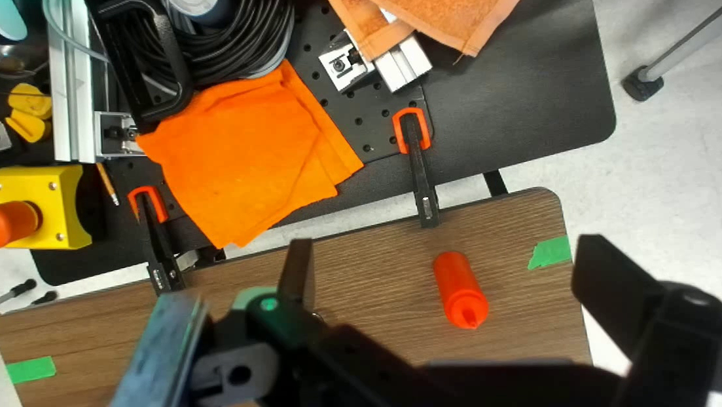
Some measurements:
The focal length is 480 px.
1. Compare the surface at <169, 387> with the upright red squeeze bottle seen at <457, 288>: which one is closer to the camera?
surface at <169, 387>
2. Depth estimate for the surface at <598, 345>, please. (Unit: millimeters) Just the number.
1223
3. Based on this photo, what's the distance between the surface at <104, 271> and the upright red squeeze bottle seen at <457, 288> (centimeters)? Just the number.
36.9
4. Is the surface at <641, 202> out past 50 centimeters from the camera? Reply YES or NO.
YES
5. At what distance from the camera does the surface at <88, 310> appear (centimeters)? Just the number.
52.2
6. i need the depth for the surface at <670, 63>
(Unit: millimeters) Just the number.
968
